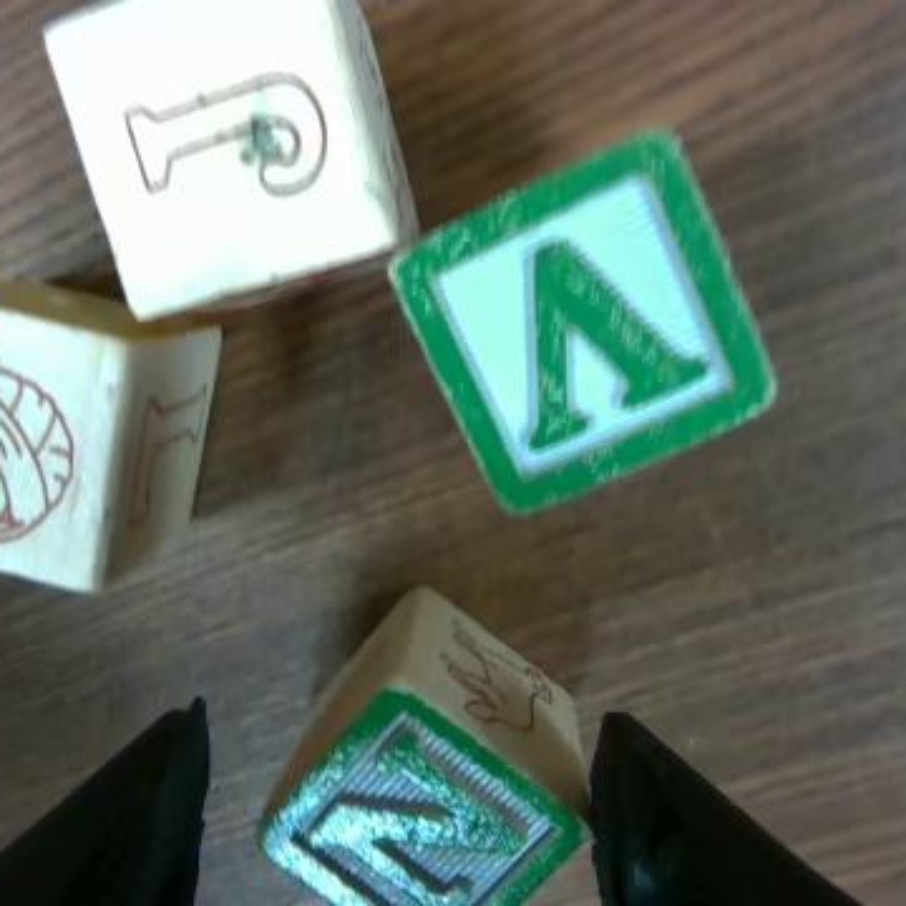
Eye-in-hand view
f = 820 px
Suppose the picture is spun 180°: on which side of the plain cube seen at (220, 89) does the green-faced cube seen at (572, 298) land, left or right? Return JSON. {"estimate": "left"}
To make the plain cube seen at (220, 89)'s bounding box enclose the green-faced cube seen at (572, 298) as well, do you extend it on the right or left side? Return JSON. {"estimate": "right"}
